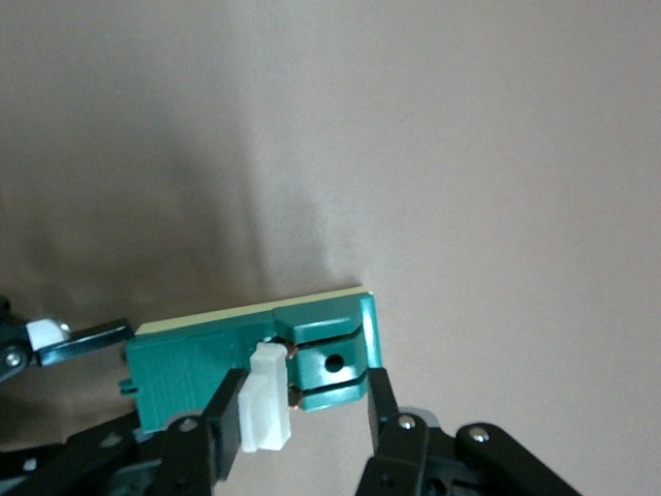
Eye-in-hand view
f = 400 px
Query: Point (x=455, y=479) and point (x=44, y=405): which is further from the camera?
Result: point (x=44, y=405)
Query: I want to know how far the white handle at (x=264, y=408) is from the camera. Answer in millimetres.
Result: 151
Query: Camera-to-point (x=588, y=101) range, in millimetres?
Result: 247
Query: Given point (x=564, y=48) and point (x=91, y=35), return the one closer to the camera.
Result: point (x=91, y=35)
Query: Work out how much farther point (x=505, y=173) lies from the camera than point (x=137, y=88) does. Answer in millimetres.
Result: 43
